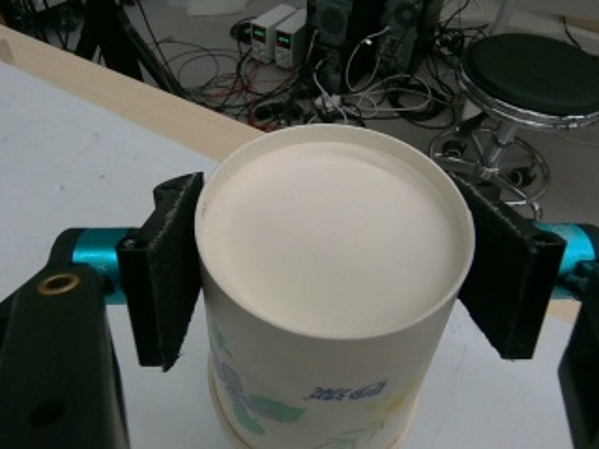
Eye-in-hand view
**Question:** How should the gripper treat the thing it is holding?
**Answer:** It should squeeze gently, since the thin paper sides could easily crumple under too much force.

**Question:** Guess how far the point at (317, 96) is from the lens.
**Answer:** The z-distance from the camera to the point at (317, 96) is 1.497 meters.

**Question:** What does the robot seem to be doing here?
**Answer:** It seems to be gripping an upside-down paper cup between its two black fingers above a light-coloured table.

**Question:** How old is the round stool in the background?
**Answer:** Can't tell from the photo.

